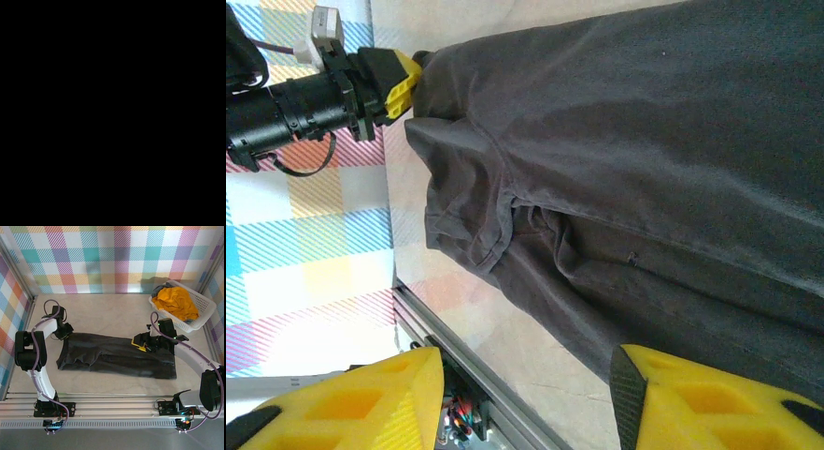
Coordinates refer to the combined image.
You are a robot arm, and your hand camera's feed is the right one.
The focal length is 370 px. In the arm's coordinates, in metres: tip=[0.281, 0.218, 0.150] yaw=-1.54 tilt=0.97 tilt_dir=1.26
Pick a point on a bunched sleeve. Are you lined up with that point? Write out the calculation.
Bunched sleeve: pixel (470, 226)
Going straight down, the gripper lands at: (758, 271)
Error right in the image ≈ -0.262 m
Error up in the image ≈ -0.014 m, after correcting for the viewing angle (in raw pixels, the point is above the landing spot)
Image right, in the arm's axes = (cos(yaw), sin(yaw)) = (cos(-1.54), sin(-1.54)) = (0.031, -1.000)
Image up, in the arm's axes = (-sin(yaw), cos(yaw)) = (1.000, 0.031)
Move = error right · image right + error up · image up = -0.262 · (0.031, -1.000) + (-0.014) · (1.000, 0.031) = (-0.022, 0.262) m
Goal = tip + move = (0.281, 0.218) + (-0.022, 0.262) = (0.259, 0.480) m
Length of the move = √((-0.022)² + 0.262²) = 0.263 m
Lined up (within 0.02 m)? 0.263 ≥ 0.02, so no
